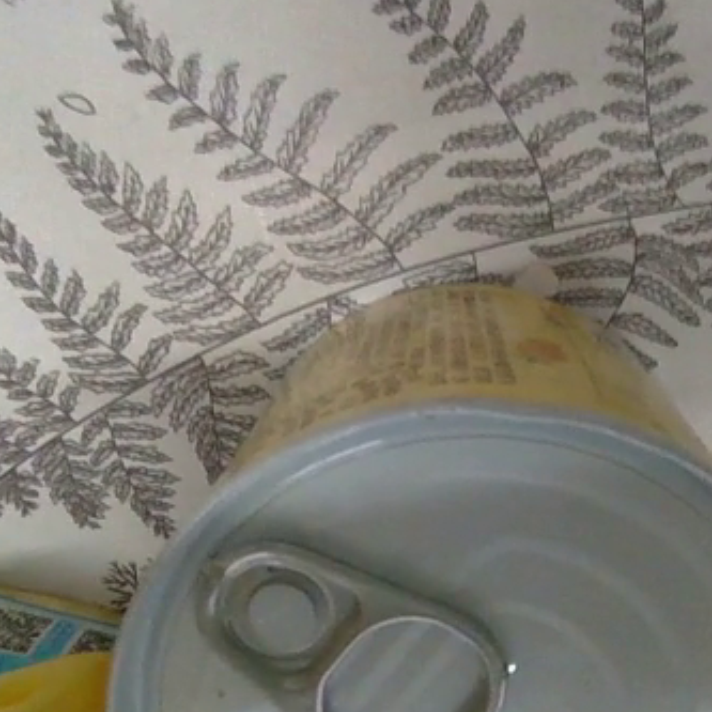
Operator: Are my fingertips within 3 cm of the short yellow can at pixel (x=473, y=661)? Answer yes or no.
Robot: yes
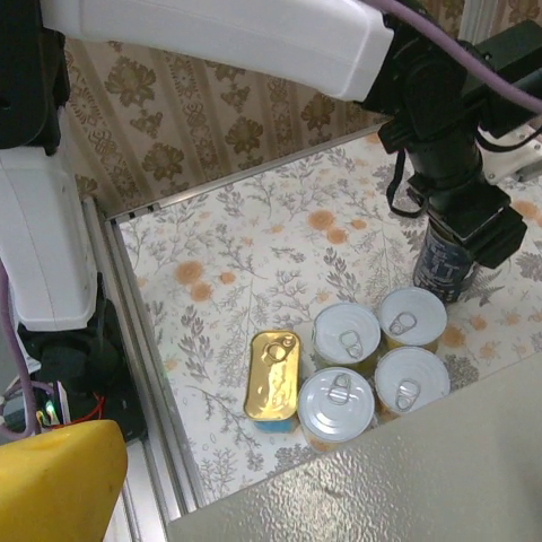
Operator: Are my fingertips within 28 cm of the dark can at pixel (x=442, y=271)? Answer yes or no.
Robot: no
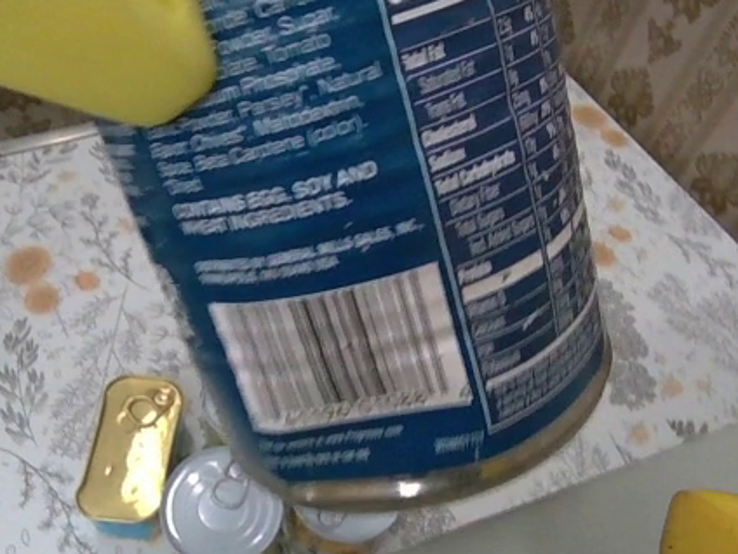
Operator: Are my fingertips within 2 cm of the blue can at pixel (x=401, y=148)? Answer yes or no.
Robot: no
